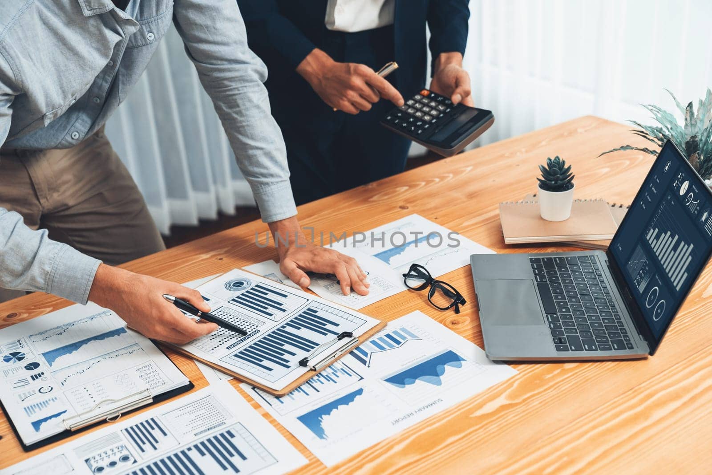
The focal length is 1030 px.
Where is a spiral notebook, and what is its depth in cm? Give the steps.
Pixel: (556, 231)
Endpoints: (500, 221), (616, 223)
Span in the image = sqrt((616 - 500)^2 + (223 - 221)^2) = 116 px
Real span ≈ 17.7 cm
Depth = focal length * real span / span in the image = 1030 * 17.7 / 116 = 157.2 cm
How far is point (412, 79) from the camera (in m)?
1.978
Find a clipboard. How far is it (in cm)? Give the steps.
Pixel: (311, 362)
Endpoints: (162, 343), (384, 327)
Span in the image = sqrt((384 - 162)^2 + (343 - 327)^2) = 223 px
Real span ≈ 28.4 cm
Depth = focal length * real span / span in the image = 1030 * 28.4 / 223 = 131.2 cm
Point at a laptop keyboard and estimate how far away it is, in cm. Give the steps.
Pixel: (579, 305)
Endpoints: (547, 257), (609, 350)
Span in the image = sqrt((609 - 547)^2 + (350 - 257)^2) = 112 px
Real span ≈ 15.0 cm
Depth = focal length * real span / span in the image = 1030 * 15.0 / 112 = 137.9 cm
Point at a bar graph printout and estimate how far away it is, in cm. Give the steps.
Pixel: (383, 387)
Endpoints: (283, 425), (481, 350)
Span in the image = sqrt((481 - 283)^2 + (425 - 350)^2) = 212 px
Real span ≈ 26.2 cm
Depth = focal length * real span / span in the image = 1030 * 26.2 / 212 = 127.3 cm
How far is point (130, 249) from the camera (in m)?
1.814
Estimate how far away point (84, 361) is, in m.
1.339
